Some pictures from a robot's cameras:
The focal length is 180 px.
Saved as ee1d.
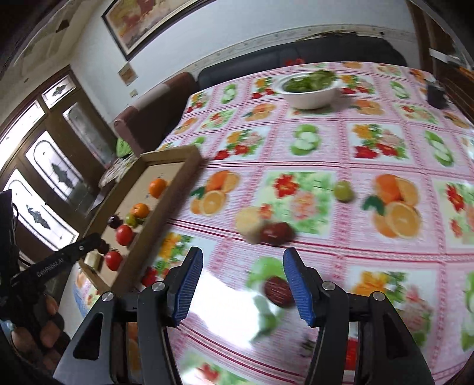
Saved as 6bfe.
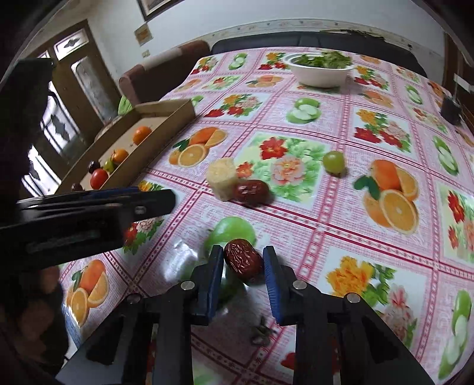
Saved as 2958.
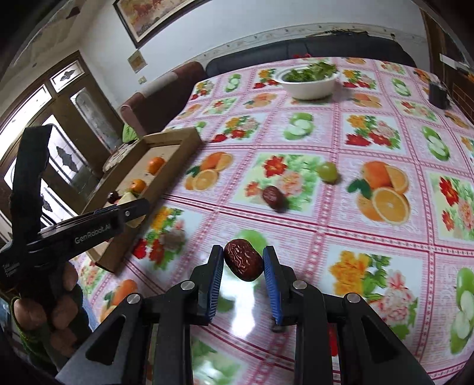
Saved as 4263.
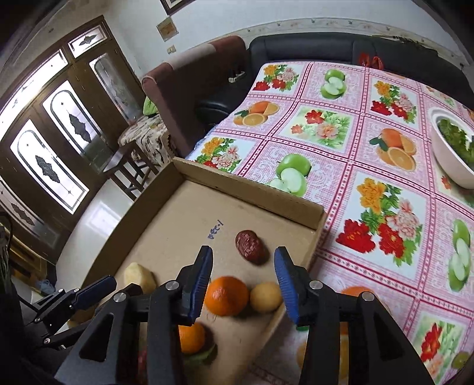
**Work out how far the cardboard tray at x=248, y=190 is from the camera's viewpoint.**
Approx. 0.179 meters.

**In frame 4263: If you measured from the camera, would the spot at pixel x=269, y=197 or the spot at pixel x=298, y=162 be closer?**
The spot at pixel x=269, y=197.

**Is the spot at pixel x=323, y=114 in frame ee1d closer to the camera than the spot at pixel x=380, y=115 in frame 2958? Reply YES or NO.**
NO.

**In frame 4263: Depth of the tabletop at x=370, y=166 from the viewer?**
Approx. 0.182 meters.

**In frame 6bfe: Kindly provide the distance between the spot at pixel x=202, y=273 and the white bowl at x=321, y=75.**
Approx. 0.349 meters.

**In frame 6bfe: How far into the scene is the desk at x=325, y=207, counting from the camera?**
Approx. 0.145 meters.

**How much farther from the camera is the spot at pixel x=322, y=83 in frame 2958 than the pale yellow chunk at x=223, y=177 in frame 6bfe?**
0.107 meters.

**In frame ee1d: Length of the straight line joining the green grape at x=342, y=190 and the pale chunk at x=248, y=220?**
Approx. 0.107 meters.

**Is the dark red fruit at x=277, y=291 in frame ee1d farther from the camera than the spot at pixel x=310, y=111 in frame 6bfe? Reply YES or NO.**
NO.

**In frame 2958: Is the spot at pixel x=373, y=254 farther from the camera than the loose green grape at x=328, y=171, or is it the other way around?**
The loose green grape at x=328, y=171.

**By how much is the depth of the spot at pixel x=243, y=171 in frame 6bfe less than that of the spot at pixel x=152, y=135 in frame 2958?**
0.203 meters.

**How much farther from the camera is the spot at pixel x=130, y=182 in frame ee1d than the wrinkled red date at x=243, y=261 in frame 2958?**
0.279 meters.

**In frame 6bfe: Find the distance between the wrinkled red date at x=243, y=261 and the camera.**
Approx. 0.117 meters.

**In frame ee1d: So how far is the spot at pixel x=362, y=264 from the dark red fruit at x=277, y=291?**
Approx. 0.082 meters.

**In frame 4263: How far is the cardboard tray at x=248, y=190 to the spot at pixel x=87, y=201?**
Approx. 3.184 meters.

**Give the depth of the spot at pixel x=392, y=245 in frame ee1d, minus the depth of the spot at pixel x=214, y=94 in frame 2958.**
-0.378 meters.

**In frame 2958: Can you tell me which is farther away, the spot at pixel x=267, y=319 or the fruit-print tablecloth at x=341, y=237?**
The fruit-print tablecloth at x=341, y=237.

